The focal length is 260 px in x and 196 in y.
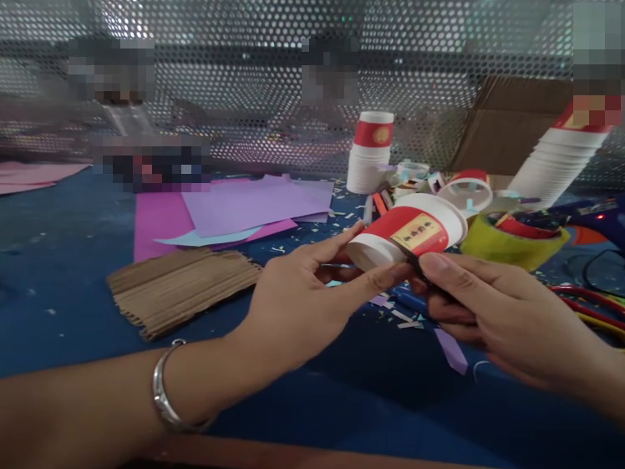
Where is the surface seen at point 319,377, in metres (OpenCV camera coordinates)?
(0.006, 0.145, 0.189)

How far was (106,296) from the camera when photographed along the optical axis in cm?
27.3

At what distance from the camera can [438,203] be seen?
7.86 inches

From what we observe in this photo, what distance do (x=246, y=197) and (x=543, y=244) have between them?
0.441 meters

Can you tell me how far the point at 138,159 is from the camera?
0.519 m

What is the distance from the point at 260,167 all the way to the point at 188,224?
313 mm

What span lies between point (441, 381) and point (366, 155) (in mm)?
431

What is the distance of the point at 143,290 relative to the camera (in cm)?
27.5

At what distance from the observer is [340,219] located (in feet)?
1.390

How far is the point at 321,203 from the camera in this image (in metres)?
0.475

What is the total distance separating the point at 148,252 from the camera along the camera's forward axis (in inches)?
13.66

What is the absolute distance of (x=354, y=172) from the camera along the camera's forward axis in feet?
1.634

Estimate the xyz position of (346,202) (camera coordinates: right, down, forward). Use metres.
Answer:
(0.063, -0.073, 0.475)

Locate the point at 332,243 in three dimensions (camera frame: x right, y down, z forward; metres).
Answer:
(0.015, 0.009, 0.199)

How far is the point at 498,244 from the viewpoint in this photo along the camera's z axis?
288mm

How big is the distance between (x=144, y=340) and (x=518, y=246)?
38.5cm
